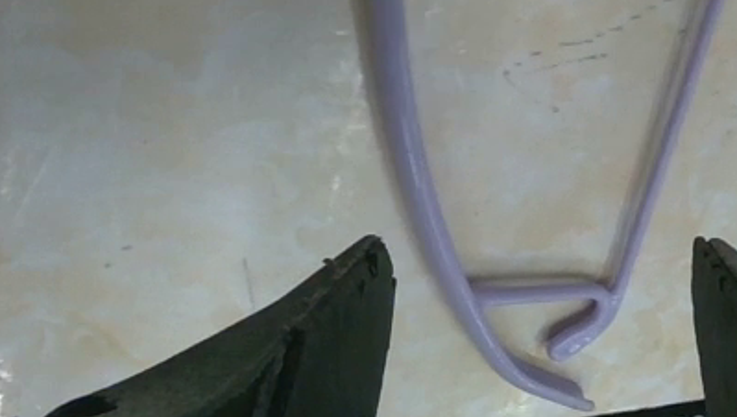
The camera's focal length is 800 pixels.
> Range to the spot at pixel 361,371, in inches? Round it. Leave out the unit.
5
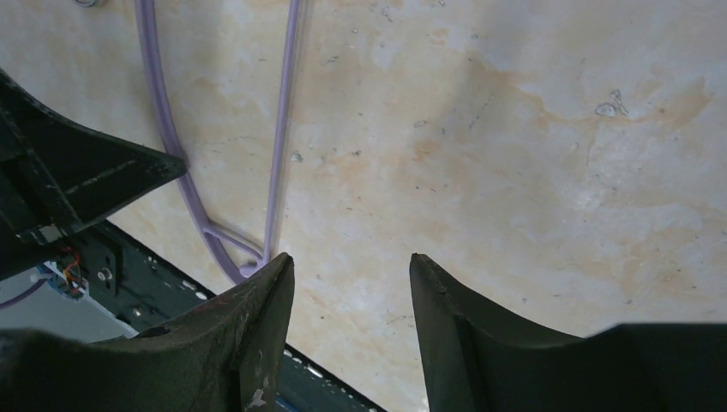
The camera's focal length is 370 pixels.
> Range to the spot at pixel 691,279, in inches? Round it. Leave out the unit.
7
